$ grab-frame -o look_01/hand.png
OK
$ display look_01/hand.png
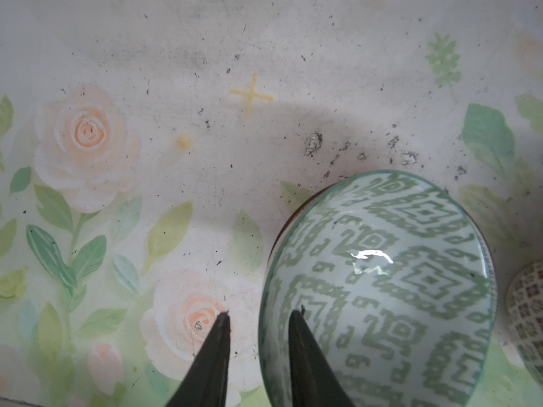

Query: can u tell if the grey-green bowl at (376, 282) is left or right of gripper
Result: Right.
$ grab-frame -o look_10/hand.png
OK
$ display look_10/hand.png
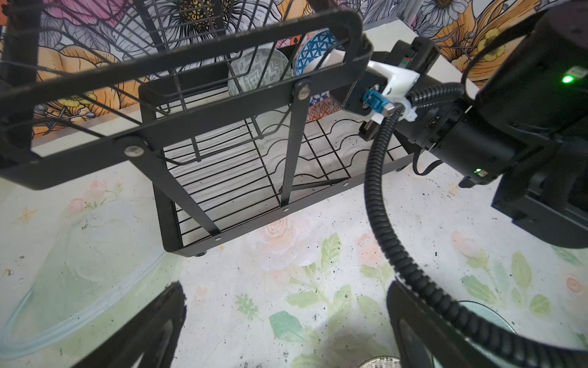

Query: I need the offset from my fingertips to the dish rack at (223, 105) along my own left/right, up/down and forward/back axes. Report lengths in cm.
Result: 3.2 cm left, then 7.0 cm up, then 5.3 cm forward.
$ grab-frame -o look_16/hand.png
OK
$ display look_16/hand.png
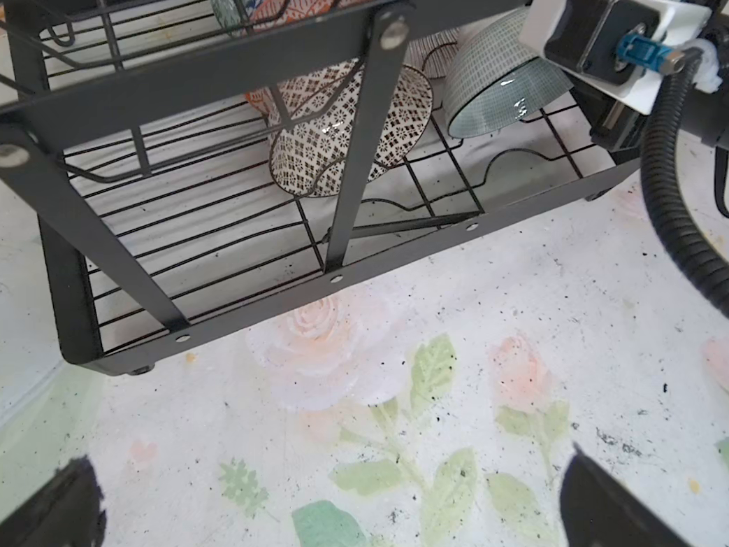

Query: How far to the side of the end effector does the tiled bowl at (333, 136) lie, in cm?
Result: 0.4 cm right.
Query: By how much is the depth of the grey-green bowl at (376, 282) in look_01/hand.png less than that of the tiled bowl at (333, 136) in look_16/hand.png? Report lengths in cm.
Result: 22.8 cm.
